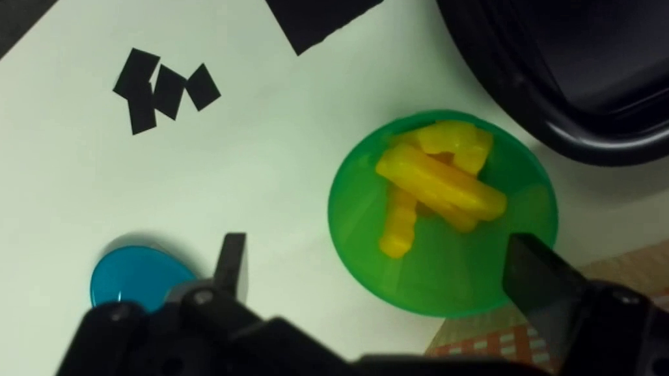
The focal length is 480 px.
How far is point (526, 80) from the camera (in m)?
0.19
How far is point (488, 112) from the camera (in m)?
0.23
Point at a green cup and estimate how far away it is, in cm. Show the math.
Location: (442, 282)
Edges: (374, 293), (505, 132)
Span in the image = √((505 − 374)² + (293 − 132)²) = 208 px
Physical span ≈ 8.2 cm
Distance = focal length × physical span ÷ span in the image = 480 × 8.2 ÷ 208 = 18.9 cm
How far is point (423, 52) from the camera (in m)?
0.23
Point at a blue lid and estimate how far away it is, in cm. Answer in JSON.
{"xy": [136, 275], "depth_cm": 32.1}
